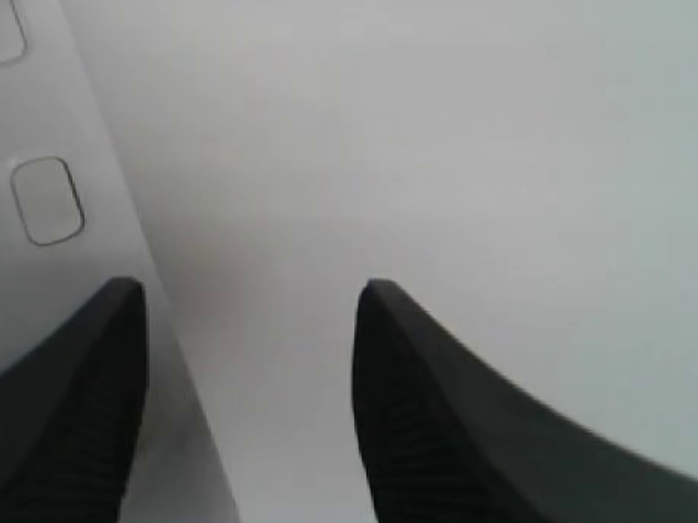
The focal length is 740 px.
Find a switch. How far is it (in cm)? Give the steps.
Position in the image: (48, 202)
Endpoints: (33, 159), (60, 240)
Size in the image = sqrt((60 - 33)^2 + (240 - 159)^2) = 85 px
True size: about 1.7 cm
Depth = focal length * true size / size in the image = 740 * 1.7 / 85 = 14.8 cm
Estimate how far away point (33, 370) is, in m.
0.086
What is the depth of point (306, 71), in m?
0.200
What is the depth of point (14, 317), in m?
0.136
